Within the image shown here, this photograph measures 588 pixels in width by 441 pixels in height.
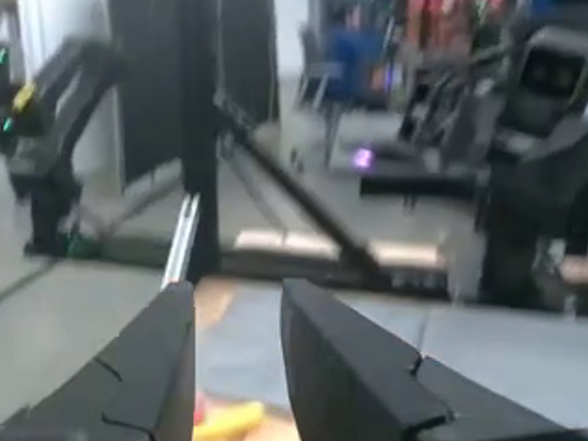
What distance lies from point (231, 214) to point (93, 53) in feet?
0.96

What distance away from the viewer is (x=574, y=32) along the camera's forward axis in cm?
49.8

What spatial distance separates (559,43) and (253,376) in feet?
1.21

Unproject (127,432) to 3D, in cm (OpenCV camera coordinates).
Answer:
(-1.6, 2.0, 5.5)

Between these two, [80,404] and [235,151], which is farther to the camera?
[235,151]

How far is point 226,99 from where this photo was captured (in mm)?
723

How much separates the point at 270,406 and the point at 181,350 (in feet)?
1.55

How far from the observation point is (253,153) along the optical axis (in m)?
0.73

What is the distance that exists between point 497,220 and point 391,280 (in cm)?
13.2

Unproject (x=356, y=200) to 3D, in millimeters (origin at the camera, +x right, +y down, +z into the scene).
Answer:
(104, -37, 1116)

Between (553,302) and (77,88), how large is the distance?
63.3 centimetres

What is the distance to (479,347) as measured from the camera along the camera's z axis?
0.63m

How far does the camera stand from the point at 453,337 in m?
0.64

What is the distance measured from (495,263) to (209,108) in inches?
14.43

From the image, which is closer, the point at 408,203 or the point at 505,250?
the point at 505,250

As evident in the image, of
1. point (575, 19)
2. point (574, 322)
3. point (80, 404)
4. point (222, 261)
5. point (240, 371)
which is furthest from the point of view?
point (222, 261)

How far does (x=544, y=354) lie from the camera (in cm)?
61.7

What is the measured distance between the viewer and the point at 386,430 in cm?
6.8

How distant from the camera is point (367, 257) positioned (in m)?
0.74

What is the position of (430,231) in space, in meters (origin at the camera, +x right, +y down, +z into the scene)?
(0.194, 0.015, 0.944)

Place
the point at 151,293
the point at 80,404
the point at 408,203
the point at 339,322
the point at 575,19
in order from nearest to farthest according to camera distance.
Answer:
the point at 80,404 → the point at 339,322 → the point at 575,19 → the point at 151,293 → the point at 408,203

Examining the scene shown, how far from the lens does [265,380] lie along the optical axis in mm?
562

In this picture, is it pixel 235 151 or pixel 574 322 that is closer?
pixel 574 322
